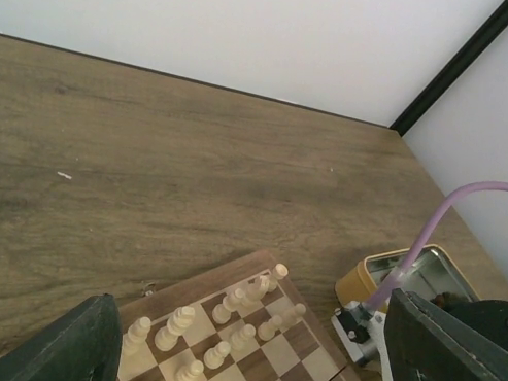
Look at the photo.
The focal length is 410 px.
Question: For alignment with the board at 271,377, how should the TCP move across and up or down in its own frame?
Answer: right by 17 mm, then down by 239 mm

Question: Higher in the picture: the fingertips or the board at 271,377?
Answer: the fingertips

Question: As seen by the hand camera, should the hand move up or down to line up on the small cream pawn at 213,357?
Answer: down

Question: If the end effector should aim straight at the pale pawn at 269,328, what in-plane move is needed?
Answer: right by 16 mm, then down by 215 mm

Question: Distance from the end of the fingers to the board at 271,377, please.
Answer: approximately 294 mm

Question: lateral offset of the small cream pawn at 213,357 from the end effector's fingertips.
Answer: left by 31 mm

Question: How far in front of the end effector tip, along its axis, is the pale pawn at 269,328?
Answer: approximately 201 mm

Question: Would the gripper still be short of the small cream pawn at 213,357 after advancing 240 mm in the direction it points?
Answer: no

